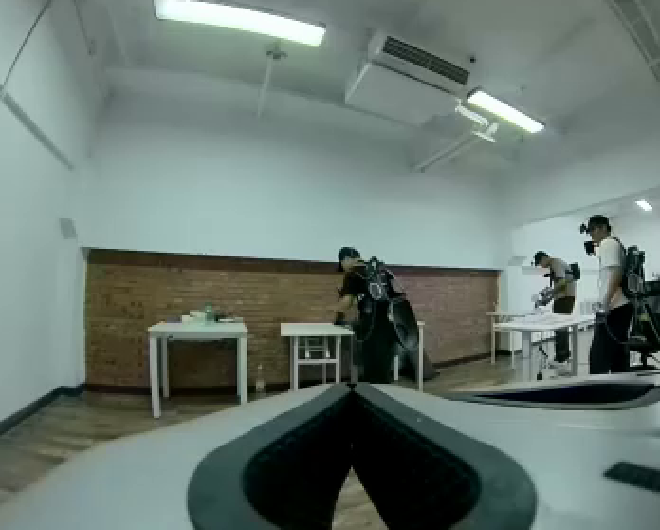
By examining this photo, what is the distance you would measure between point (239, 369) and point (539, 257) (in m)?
3.979

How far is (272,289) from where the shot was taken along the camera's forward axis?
295.8cm

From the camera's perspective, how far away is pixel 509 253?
407.6 centimetres

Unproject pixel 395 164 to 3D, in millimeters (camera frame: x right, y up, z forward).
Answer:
(855, 1321, 3555)

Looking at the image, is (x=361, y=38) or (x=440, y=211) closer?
(x=361, y=38)

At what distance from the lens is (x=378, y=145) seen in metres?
3.480

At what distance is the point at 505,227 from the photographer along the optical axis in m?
4.161

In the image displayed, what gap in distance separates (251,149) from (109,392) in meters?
2.833

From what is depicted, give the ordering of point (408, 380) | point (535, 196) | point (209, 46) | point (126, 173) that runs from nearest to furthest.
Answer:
point (209, 46), point (126, 173), point (408, 380), point (535, 196)

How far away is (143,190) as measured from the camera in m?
2.445

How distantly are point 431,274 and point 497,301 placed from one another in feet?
4.817

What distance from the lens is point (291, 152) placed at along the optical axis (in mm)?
3043

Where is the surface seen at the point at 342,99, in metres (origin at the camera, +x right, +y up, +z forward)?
(0.121, 1.786, 2.808)

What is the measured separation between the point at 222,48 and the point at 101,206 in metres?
1.855

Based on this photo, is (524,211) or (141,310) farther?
(524,211)

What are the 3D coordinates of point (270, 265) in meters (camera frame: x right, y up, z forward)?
(-0.628, -0.002, 2.980)

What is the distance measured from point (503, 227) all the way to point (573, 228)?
1.102 m

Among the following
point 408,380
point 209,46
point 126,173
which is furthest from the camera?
point 408,380

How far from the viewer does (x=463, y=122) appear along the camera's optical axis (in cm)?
318.6

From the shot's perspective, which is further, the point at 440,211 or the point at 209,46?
the point at 440,211

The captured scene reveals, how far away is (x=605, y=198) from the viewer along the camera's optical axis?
2662 mm

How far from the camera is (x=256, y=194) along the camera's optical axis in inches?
112.93

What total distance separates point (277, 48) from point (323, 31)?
38.3 cm
